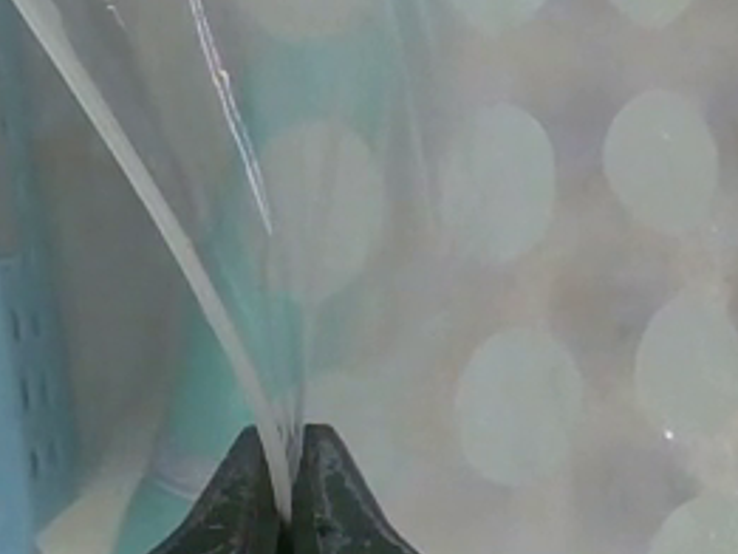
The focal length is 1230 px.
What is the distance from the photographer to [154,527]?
287mm

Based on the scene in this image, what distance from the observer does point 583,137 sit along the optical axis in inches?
11.28

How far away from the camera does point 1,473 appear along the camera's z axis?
0.207 m

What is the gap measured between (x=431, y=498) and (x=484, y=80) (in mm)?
99

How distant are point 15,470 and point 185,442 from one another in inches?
3.19

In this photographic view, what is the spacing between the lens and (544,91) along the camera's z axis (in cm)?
28.7

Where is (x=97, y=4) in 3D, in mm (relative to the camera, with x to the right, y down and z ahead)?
(-63, -63, 281)

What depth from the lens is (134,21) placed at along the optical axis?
0.930 ft

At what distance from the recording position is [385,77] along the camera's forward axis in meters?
0.287

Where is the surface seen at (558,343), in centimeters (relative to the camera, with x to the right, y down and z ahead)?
(4.4, 1.5, 28.7)

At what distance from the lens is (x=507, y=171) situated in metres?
0.287

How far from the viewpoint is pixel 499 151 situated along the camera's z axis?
287 mm

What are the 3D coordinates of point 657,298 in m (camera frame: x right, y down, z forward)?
(0.066, 0.005, 0.286)

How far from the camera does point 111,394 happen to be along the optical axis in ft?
0.917

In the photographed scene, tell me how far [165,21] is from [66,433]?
0.322 ft

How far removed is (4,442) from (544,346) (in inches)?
5.17
